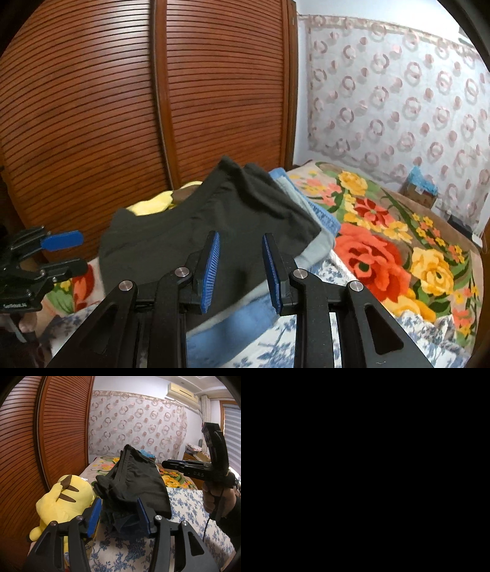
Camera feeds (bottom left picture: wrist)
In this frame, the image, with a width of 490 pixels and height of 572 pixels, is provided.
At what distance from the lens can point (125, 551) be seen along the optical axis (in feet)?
0.545

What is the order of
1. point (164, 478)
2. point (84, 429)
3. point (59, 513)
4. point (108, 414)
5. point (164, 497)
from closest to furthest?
point (164, 497), point (59, 513), point (84, 429), point (164, 478), point (108, 414)

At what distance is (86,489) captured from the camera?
0.485 m

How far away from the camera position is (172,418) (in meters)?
1.511

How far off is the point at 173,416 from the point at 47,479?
2368 millimetres

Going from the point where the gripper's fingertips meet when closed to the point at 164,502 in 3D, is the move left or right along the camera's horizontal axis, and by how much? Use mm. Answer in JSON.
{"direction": "right", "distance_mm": 86}

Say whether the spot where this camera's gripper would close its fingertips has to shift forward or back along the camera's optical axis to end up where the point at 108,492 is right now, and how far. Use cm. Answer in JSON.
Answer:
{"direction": "forward", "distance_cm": 2.3}

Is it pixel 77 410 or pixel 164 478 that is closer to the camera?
pixel 77 410

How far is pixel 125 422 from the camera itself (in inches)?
67.60

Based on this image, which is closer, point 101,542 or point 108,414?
point 101,542

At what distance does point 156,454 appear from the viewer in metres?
1.979

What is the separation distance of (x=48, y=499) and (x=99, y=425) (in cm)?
190.4

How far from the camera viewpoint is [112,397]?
1.434 m

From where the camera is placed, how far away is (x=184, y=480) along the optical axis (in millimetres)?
1070

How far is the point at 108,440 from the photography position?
193.9 centimetres

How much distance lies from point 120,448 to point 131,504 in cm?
197.5

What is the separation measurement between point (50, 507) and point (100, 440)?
75.35 inches

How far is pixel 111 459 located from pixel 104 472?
0.439 metres

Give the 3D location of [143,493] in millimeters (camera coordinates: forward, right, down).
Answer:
(164, 43, 32)

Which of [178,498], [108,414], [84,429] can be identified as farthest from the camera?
[108,414]

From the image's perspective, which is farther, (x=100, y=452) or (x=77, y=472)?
(x=100, y=452)

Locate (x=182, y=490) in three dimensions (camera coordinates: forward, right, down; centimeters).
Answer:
(39.7, 32.3, 7.4)

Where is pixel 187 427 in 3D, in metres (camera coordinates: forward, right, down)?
(1.538, 1.635, -1.165)

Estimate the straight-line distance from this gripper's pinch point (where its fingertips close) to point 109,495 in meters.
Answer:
0.027

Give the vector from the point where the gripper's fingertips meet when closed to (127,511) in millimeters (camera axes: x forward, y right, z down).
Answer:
(30, 14, 29)

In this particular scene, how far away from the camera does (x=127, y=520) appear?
0.163 m

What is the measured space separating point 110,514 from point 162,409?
219.5 centimetres
